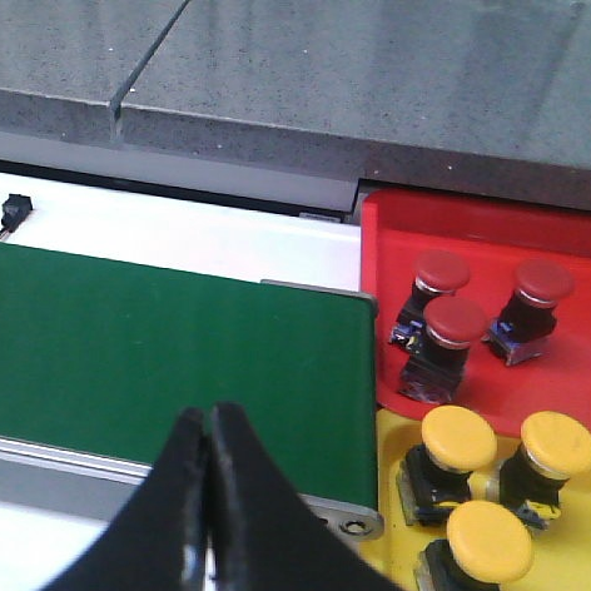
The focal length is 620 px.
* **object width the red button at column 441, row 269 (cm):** 3.5
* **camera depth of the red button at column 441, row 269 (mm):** 420
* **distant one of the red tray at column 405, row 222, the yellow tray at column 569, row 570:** red tray
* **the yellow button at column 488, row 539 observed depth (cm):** 28.5
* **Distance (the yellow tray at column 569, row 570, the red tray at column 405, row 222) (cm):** 31.0
